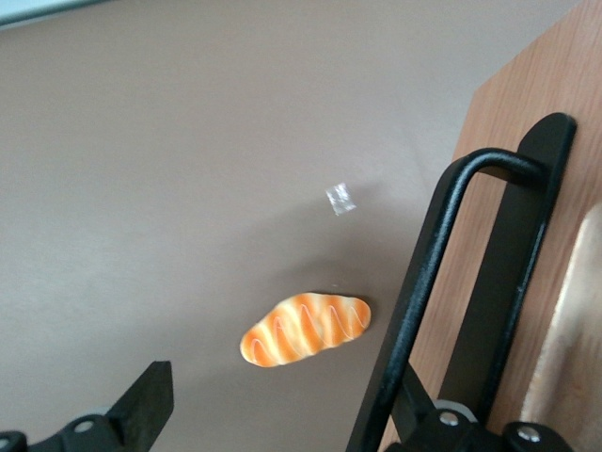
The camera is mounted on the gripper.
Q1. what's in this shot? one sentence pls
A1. An orange and cream bread-shaped item and a small clear scrap lie on a plain grey surface, with a handle on a wood-grain panel at the right and dark gripper parts at the bottom edge.

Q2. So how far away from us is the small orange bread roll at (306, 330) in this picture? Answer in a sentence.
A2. The estimated depth of the small orange bread roll at (306, 330) from the camera is 35.7 centimeters.

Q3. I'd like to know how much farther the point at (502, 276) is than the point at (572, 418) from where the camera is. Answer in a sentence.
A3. The depth of the point at (502, 276) minus the depth of the point at (572, 418) comes out to 3.1 centimeters.

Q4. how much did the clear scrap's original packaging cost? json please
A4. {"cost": null, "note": "can't tell the price from a photo"}

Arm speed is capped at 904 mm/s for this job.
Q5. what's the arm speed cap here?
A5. 904 mm/s

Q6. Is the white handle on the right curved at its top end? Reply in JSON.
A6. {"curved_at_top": true, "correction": "the handle is black, not white"}

